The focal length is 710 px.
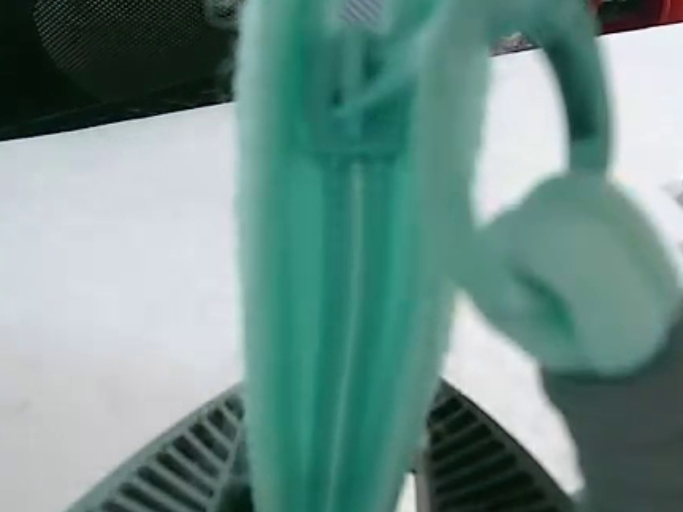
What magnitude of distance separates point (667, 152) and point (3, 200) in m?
0.365

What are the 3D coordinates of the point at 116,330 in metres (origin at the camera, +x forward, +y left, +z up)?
(0.309, 0.098, -0.032)

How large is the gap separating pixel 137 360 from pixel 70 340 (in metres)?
0.034

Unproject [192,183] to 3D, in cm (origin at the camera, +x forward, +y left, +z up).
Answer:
(37.9, 7.9, 3.9)

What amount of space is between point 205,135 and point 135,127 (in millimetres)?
45

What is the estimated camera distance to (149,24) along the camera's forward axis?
61.4 cm

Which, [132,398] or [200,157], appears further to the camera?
[200,157]

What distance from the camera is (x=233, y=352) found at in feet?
0.971

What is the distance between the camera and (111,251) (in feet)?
1.133

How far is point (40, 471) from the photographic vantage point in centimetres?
26.3

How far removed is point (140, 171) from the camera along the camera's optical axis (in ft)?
1.277

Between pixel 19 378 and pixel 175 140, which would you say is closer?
pixel 19 378

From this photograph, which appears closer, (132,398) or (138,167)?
(132,398)

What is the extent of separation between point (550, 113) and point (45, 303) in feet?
1.007

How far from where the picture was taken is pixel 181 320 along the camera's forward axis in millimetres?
310

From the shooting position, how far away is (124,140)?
16.18 inches

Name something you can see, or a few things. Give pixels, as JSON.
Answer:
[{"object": "pouch", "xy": [338, 265]}]

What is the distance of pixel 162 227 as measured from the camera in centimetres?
35.5
